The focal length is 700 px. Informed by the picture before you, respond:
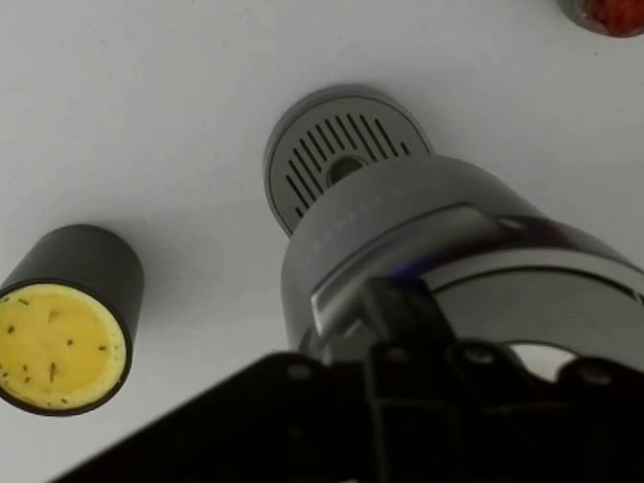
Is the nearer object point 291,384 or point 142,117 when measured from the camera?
point 291,384

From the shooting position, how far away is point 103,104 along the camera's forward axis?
458mm

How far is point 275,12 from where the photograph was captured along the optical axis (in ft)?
1.482

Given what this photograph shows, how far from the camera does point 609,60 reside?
493 millimetres

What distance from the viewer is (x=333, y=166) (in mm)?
471

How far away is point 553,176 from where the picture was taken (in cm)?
51.9

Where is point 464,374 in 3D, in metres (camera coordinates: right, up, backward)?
(0.025, -0.023, -0.125)

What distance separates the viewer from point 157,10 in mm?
441

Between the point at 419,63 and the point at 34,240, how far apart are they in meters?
0.293

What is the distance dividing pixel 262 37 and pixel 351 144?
9.0cm

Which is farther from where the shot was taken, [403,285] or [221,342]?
[221,342]

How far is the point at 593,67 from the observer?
49.3 centimetres

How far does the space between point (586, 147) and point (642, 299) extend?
1.127 feet

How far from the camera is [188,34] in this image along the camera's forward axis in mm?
449

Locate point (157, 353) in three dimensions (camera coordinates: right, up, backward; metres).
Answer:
(-0.126, -0.086, -0.531)

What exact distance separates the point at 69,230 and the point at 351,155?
0.657 ft

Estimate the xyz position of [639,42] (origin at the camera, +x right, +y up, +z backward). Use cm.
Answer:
(21.3, 13.4, -49.0)

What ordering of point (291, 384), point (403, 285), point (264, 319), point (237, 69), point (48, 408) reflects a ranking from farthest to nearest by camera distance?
point (264, 319) > point (237, 69) > point (48, 408) > point (403, 285) > point (291, 384)

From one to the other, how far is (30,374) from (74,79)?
0.190 meters

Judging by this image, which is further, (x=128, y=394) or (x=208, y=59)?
(x=128, y=394)

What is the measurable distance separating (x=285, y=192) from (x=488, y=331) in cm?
29.9

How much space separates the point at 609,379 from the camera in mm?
122

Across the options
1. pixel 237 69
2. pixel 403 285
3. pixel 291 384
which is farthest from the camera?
pixel 237 69
